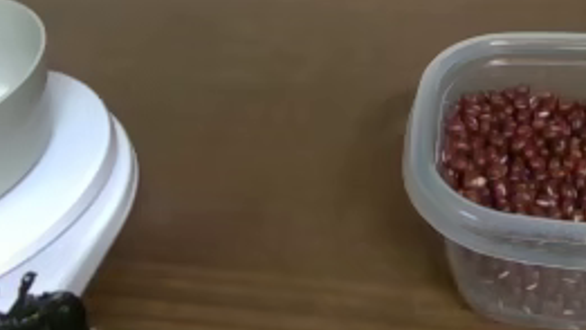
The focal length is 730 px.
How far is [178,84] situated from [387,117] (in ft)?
0.405

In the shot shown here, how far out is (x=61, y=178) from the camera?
12.86 inches

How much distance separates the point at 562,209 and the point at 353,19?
24.2 cm

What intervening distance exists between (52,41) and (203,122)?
0.139 m

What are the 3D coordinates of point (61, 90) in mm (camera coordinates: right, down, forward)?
(-105, -36, 368)

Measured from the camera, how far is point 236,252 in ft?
1.096

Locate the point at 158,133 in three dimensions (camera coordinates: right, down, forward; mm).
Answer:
(-67, -18, 402)

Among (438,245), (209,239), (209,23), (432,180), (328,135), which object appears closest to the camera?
(432,180)

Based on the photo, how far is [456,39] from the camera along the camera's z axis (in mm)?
436

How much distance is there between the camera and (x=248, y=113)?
40.6cm

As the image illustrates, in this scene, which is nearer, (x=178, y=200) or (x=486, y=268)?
(x=486, y=268)

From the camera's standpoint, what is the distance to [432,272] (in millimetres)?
308

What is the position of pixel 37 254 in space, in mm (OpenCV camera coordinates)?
(-94, 32, 309)

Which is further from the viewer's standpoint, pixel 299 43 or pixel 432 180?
pixel 299 43

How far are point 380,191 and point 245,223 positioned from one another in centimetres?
6.2

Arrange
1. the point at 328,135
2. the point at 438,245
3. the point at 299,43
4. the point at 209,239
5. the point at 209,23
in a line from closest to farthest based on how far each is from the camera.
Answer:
the point at 438,245, the point at 209,239, the point at 328,135, the point at 299,43, the point at 209,23

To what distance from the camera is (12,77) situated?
13.97 inches

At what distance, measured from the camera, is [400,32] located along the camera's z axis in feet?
1.470

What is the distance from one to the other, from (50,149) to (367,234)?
0.139 meters

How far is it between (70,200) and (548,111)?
0.197 meters

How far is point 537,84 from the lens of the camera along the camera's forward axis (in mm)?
300

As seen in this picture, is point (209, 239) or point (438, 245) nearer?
point (438, 245)

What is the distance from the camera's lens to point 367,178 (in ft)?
1.166
